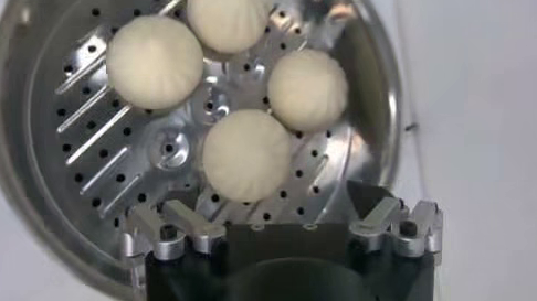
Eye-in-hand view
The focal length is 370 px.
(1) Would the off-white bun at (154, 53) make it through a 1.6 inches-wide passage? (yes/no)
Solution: no
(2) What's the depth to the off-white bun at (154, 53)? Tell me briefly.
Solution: Close to 10.6 inches.
